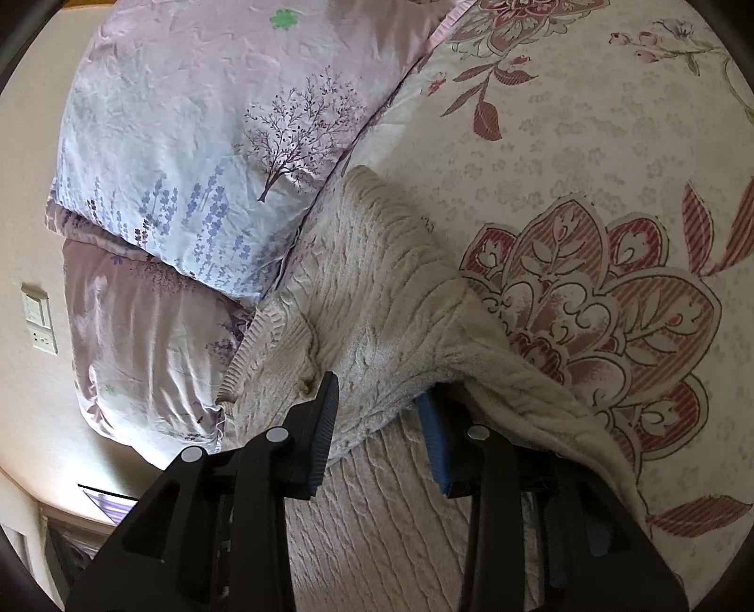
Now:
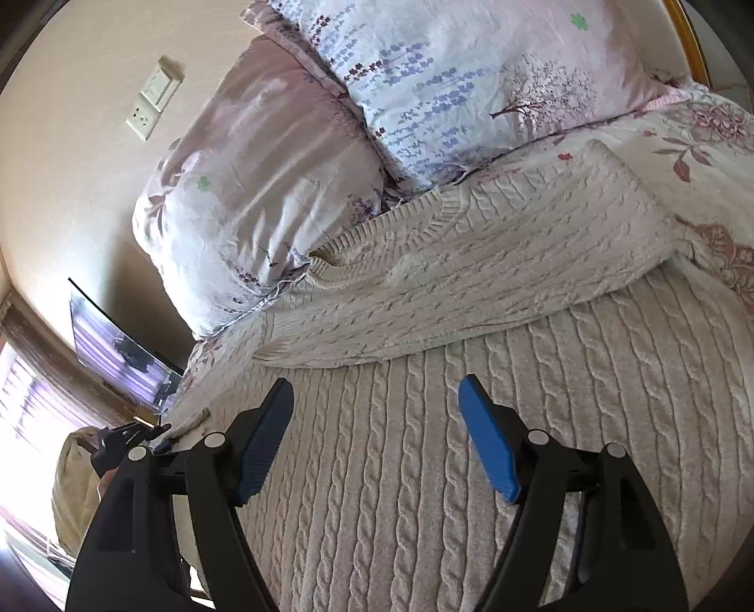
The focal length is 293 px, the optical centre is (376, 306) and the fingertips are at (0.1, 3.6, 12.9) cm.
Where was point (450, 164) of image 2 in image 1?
[260, 268]
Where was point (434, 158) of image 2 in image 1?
[243, 274]
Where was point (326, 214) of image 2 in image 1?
[202, 370]
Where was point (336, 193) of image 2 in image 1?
[196, 350]
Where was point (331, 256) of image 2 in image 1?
[231, 395]
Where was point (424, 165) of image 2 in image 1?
[240, 284]
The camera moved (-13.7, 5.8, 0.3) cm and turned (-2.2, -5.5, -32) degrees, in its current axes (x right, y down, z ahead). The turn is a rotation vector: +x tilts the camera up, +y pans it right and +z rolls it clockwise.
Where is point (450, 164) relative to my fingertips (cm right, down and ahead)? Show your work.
Match in image 1: (260, 268)
Lens distortion: too large to triangulate
Depth by eye ≈ 29.4 cm
Right of the camera ≈ 8.3 cm
Down from the camera ≈ -16.1 cm
Offset = (right, down, depth) − fingertips = (8.3, -16.1, 29.4) − (0.1, 3.6, 12.9) = (8.2, -19.7, 16.5) cm
Would closing now pinch that exact spot? no
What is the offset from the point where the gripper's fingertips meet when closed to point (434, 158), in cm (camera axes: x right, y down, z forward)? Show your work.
Match in image 1: (243, 274)
Lens distortion: too large to triangulate
Depth by eye ≈ 29.1 cm
Right of the camera ≈ 6.5 cm
Down from the camera ≈ -16.5 cm
Offset = (right, down, depth) − fingertips = (6.5, -16.5, 29.1) − (0.1, 3.6, 12.9) = (6.4, -20.1, 16.2) cm
Would closing now pinch that exact spot? no
